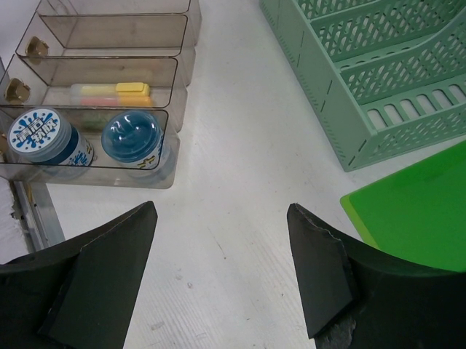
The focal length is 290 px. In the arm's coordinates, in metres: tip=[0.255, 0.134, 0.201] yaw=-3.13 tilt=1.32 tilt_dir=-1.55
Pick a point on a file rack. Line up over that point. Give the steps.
File rack: pixel (364, 73)
Going straight down, the gripper lands at: (236, 263)
Gap right in the image ~ 0.147 m
Gap up in the image ~ 0.194 m
Image right, in the arm's axes = (cos(yaw), sin(yaw)) = (cos(-3.13), sin(-3.13)) = (-1.000, -0.012)
Image up, in the arm's axes = (-sin(yaw), cos(yaw)) = (0.012, -1.000)
Move = gap right * image right + gap up * image up = 0.147 * (-1.000, -0.012) + 0.194 * (0.012, -1.000) = (-0.145, -0.196) m
Target = tip + move = (0.255, 0.134) + (-0.145, -0.196) = (0.110, -0.062) m
Distance to move = sqrt((-0.145)**2 + (-0.196)**2) = 0.244 m
Already lined up (within 0.02 m)? 0.244 >= 0.02, so no
